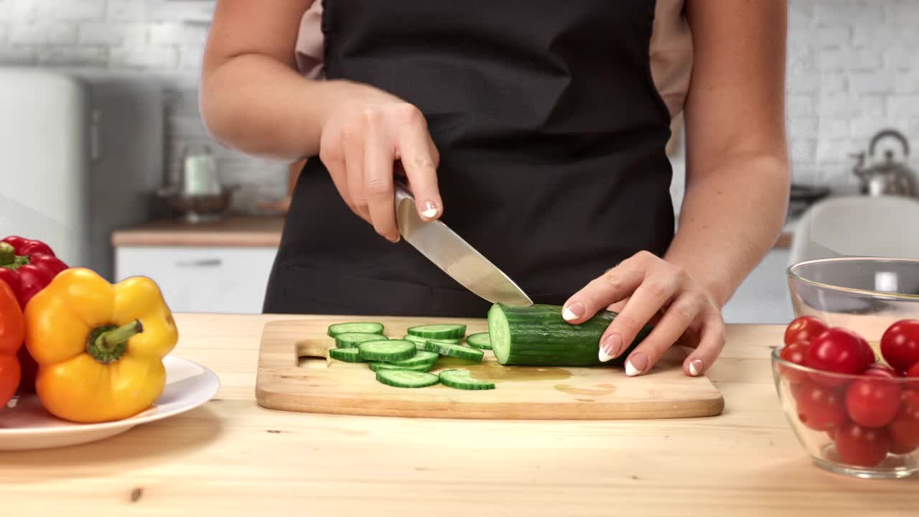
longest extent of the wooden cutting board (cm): 29.2
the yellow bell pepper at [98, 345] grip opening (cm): 8.4
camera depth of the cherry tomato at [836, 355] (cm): 78.6
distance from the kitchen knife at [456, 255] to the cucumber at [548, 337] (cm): 12.3
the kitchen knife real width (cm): 2.6
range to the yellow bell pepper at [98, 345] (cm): 83.1
